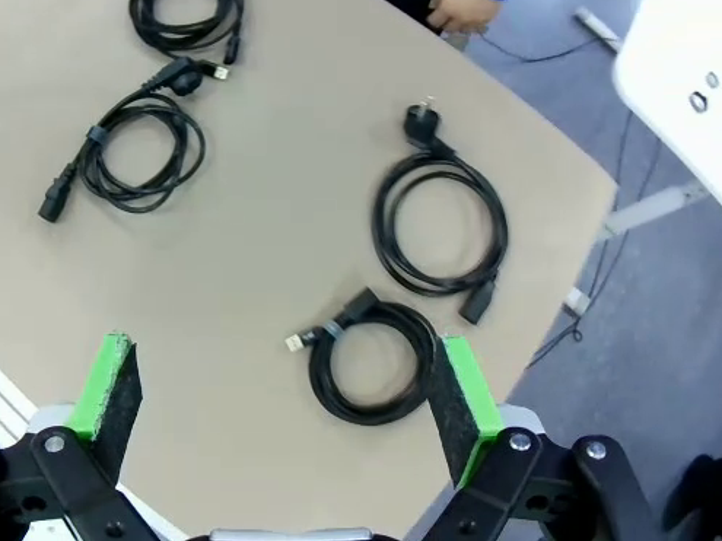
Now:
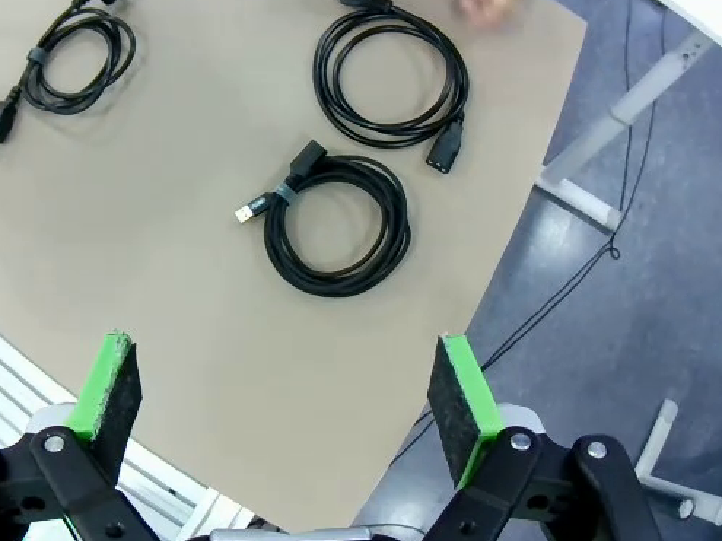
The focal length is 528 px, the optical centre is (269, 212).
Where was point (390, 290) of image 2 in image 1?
[409, 423]
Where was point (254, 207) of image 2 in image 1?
[304, 339]
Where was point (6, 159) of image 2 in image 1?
[56, 242]
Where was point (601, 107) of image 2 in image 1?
hidden
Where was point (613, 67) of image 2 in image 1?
[607, 156]
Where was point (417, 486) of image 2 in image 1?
hidden
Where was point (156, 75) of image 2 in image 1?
[221, 183]
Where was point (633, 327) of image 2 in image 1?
[582, 406]
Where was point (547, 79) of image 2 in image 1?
[573, 243]
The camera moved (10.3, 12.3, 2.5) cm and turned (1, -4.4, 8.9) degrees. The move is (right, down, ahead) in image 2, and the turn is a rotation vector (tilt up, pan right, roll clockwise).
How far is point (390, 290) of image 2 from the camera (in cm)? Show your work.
In image 1: (409, 423)
Lens distortion: too large to triangulate
Estimated depth ≈ 43.7 cm
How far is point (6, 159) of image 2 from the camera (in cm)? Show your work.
In image 1: (56, 242)
Lens distortion: too large to triangulate
Estimated depth ≈ 50.4 cm
